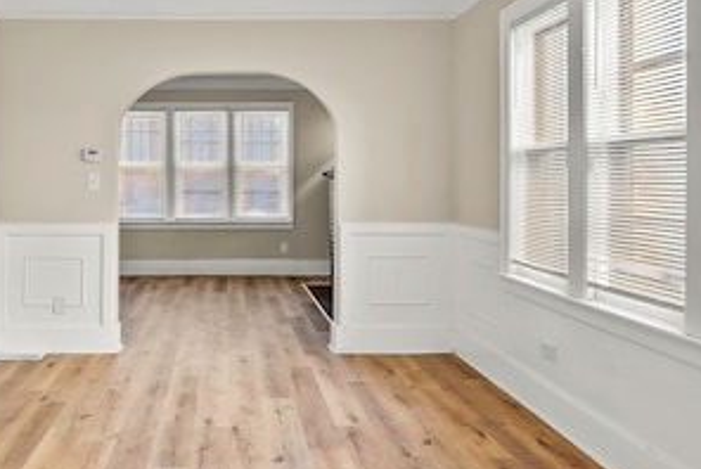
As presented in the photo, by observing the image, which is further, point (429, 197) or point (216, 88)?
point (216, 88)

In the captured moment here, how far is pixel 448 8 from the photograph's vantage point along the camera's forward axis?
16.4ft

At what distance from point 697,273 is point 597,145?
0.88 meters

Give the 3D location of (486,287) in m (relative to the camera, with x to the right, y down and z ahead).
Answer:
(0.83, 0.31, 4.66)

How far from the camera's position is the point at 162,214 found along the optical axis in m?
8.35

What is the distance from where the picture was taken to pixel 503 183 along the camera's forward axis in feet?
14.1

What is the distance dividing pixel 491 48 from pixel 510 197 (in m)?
0.99

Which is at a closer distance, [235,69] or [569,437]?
[569,437]

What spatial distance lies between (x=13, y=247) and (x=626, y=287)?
12.6 ft

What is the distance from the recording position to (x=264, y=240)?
856 centimetres

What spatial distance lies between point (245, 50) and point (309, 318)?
8.46ft

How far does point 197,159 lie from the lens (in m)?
8.37

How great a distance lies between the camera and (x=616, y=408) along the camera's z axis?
10.5ft

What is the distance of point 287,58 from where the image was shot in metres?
4.84

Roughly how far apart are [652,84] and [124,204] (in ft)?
22.1

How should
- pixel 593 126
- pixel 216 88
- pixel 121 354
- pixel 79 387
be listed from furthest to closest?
pixel 216 88, pixel 121 354, pixel 79 387, pixel 593 126

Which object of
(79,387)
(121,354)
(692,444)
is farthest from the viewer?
(121,354)

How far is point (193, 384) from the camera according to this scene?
13.8 ft

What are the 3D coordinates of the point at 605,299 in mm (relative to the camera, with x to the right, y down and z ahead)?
(1120, 270, 3399)

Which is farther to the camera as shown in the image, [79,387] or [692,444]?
[79,387]

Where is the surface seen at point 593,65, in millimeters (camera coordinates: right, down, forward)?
(1112, -815, 3366)

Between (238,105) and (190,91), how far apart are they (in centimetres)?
62

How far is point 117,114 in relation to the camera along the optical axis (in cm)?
468
